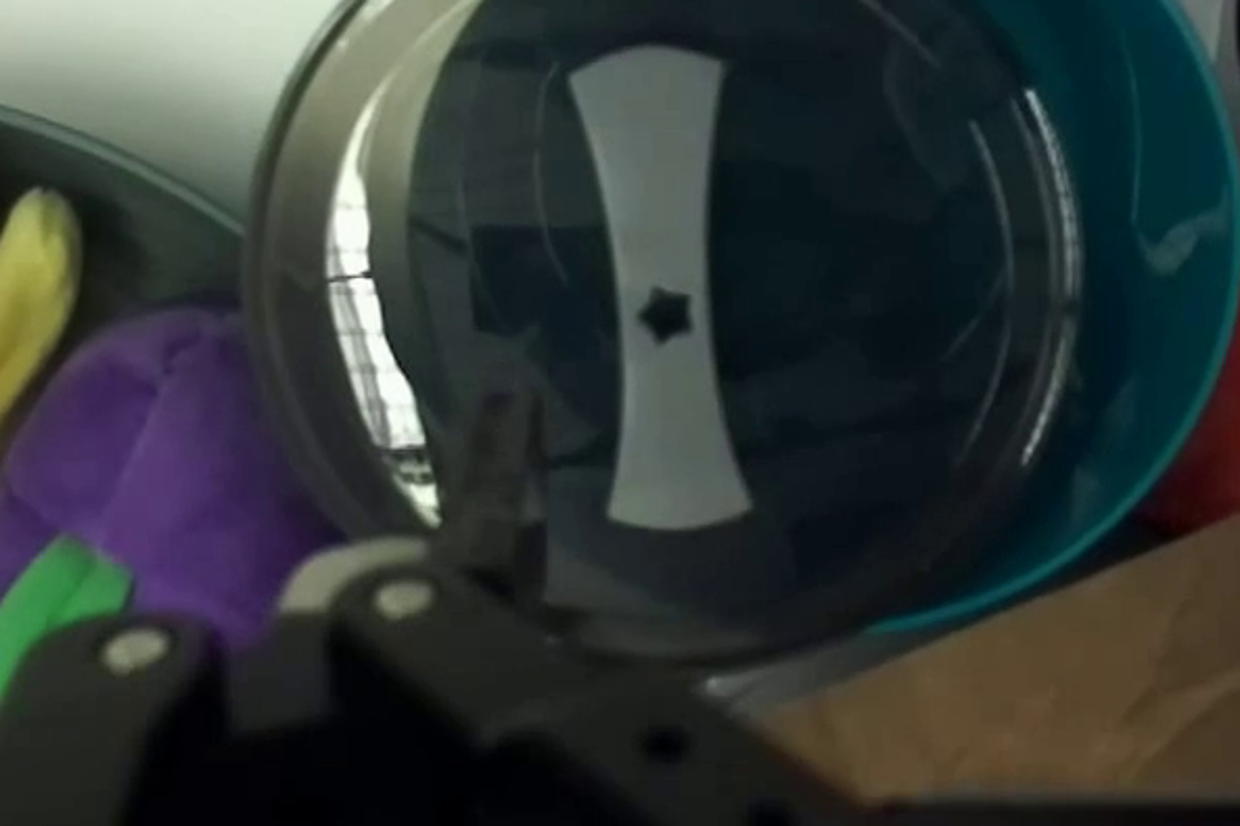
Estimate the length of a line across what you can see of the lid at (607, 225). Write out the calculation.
Real span ≈ 11.0 cm
Endpoints: (296, 77), (1045, 435)
Apparent span = √((1045 − 296)² + (435 − 77)²) = 830 px
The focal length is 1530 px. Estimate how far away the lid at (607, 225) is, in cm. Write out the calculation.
Depth = focal length × real span / apparent span = 1530 × 11.0 / 830 = 20.3 cm
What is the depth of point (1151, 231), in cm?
21.7
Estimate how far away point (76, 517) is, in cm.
23.2
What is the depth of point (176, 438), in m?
0.23
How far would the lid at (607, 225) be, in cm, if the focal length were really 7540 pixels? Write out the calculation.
Depth = focal length × real span / apparent span = 7540 × 11.0 / 830 = 99.9 cm
